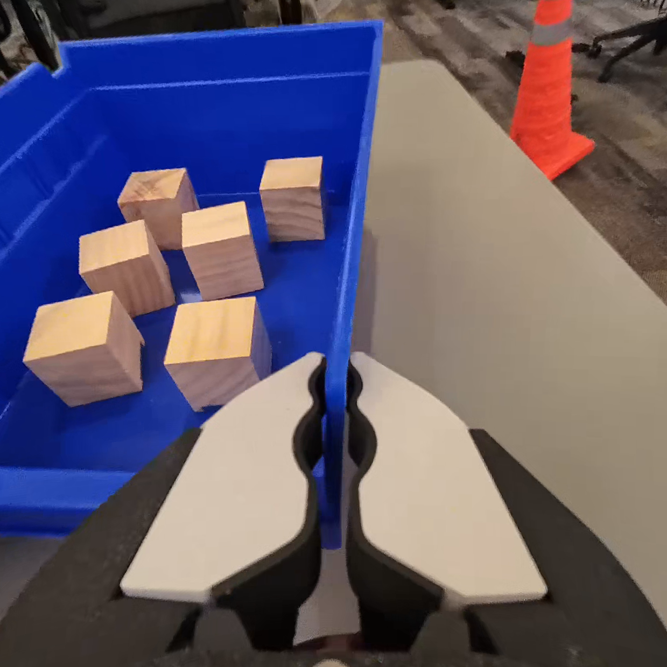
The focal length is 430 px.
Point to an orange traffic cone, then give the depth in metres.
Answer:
[549, 57], 1.550 metres

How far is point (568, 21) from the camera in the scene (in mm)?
1490

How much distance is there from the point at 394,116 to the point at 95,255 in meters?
0.380

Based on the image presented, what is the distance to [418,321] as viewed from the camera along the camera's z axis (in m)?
0.279

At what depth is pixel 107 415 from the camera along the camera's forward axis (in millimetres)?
221

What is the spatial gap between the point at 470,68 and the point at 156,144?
292.0cm

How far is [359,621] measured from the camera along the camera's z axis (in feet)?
0.520

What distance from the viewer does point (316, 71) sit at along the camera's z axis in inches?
12.04

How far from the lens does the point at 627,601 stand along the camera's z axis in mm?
57

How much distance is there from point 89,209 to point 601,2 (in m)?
4.424

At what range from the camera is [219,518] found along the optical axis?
2.78 inches

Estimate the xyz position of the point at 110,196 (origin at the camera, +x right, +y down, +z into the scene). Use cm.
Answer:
(-16.1, -9.4, 32.9)

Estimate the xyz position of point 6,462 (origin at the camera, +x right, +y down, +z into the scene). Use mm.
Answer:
(-161, 65, 206)

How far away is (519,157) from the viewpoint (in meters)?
0.422

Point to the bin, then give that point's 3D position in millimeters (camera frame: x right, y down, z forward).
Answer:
(211, 62), at (-80, -172, 310)

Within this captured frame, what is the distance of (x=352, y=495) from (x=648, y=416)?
211mm
